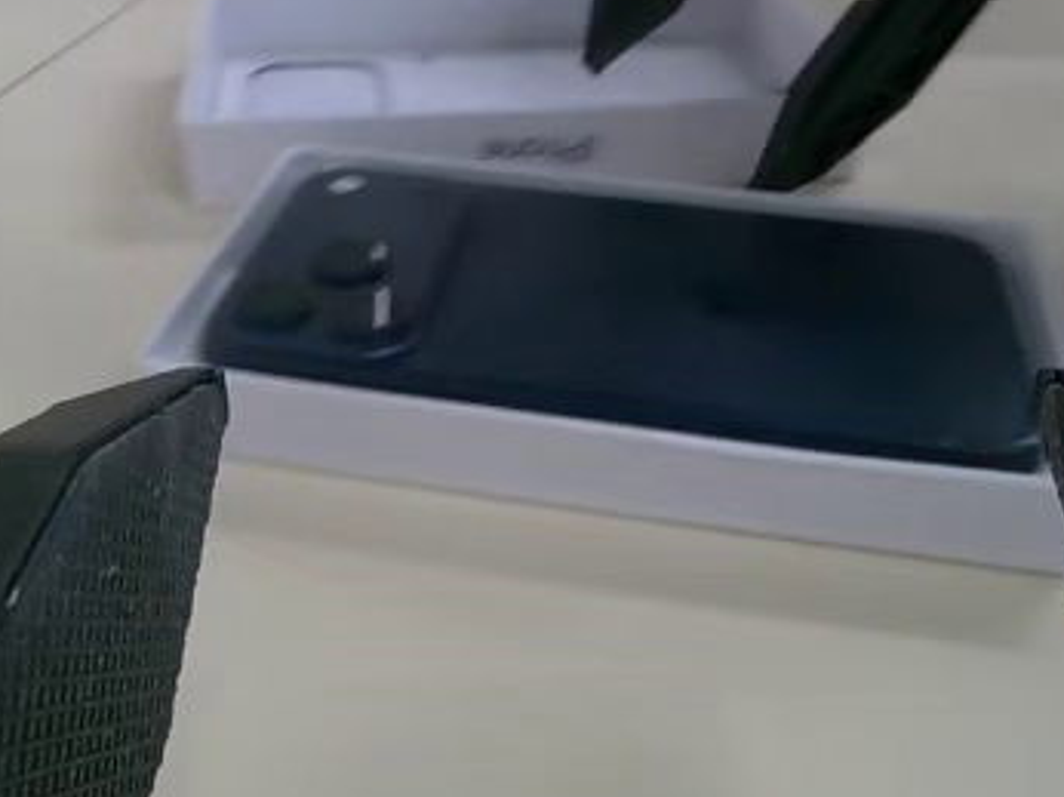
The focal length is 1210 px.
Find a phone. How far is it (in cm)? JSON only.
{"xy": [345, 266], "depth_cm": 23.9}
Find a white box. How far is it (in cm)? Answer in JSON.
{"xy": [871, 512], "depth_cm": 20.9}
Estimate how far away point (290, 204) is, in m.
0.264
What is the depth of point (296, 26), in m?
0.374
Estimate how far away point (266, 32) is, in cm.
37.3
